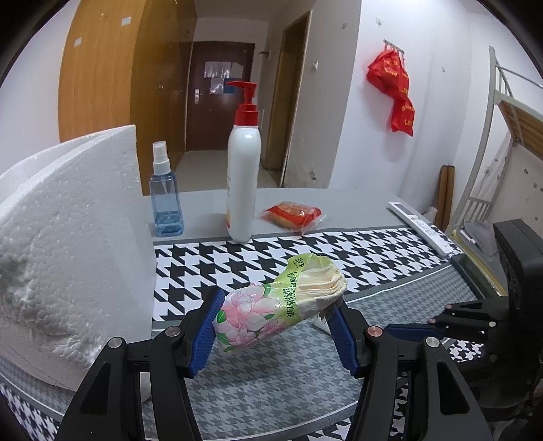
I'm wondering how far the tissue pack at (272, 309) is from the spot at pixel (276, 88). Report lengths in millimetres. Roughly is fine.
Approx. 2736 millimetres
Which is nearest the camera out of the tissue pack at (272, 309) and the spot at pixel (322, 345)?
The tissue pack at (272, 309)
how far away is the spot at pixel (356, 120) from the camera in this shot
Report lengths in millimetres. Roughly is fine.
Approx. 1096 millimetres
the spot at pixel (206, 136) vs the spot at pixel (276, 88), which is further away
The spot at pixel (206, 136)
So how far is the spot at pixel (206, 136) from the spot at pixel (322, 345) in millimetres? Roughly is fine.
Approx. 3736 millimetres
